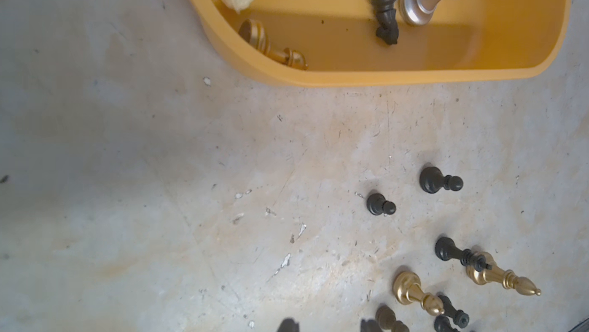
Q: How close are the fingertips to the small black pawn located at (434, 180), distance-wise? Use cm. Tell me briefly.
A: I estimate 16.3 cm.
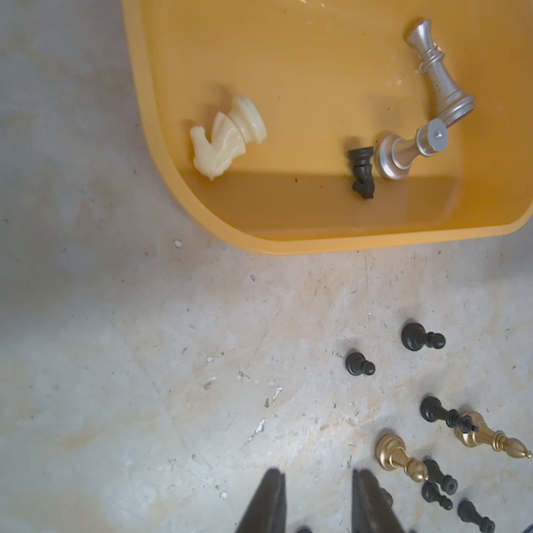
Q: How close are the fingertips to the small black pawn located at (416, 337), distance-wise? Use cm. Tell me briefly.
A: I estimate 16.8 cm.
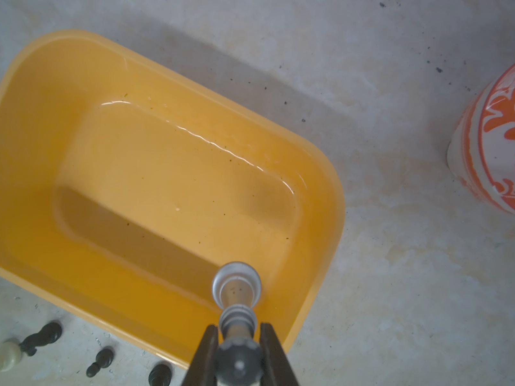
Q: How close are the fingertips to the small black pawn located at (105, 355), distance-wise? Use cm. Tell me briefly.
A: I estimate 19.1 cm.
